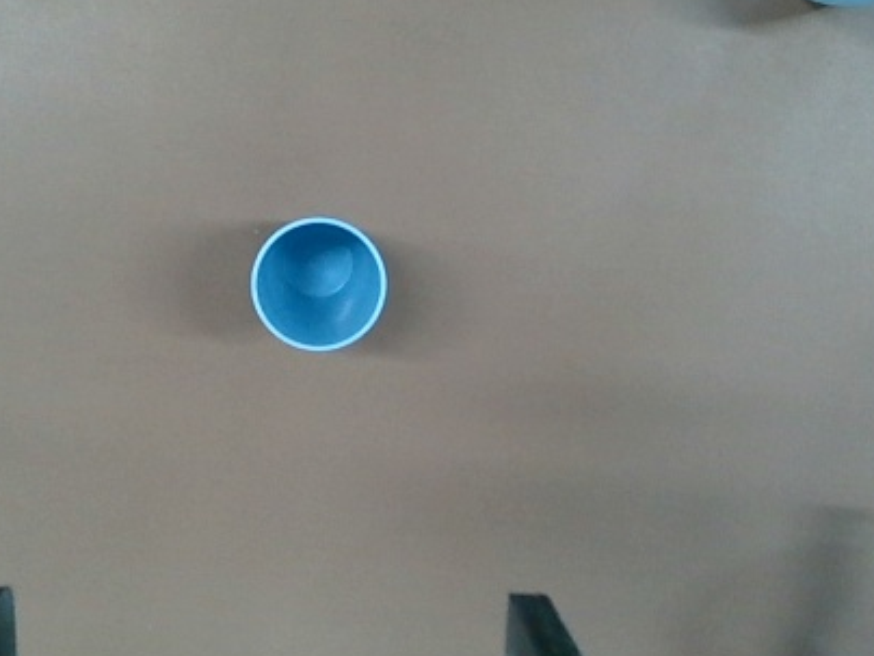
the blue cup at (321, 271) lateral displacement from the jaws (mm; count right as positive) ... 13
EE vertical move in image to aim at the blue cup at (321, 271) ... up
forward reach from the gripper tips to the blue cup at (321, 271) (mm) ... 436
